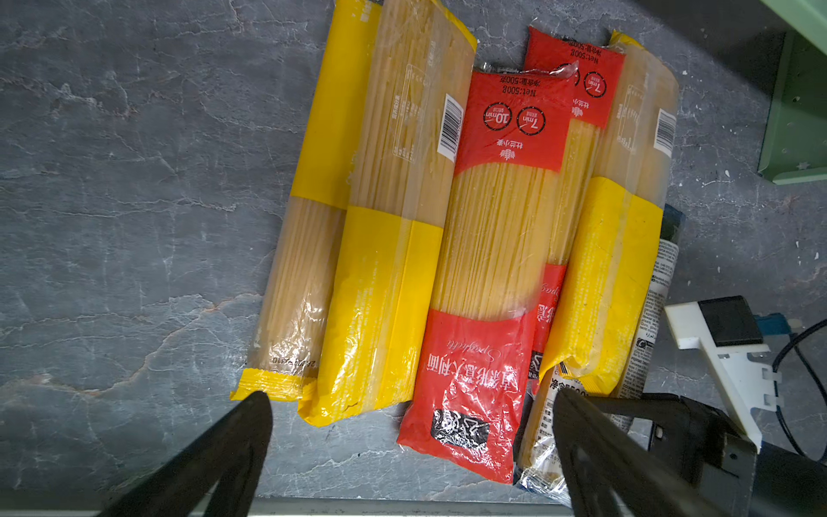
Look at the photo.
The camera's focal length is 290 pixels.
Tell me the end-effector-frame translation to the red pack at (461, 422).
1.4 inches to the right; 4.4 inches down; 2.8 inches forward.
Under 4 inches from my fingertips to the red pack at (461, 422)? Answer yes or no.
no
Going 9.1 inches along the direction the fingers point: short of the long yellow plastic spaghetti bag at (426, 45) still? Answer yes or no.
no
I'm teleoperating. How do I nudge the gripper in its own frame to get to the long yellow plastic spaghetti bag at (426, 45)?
0.4 inches to the right; 4.4 inches up; 6.3 inches forward.
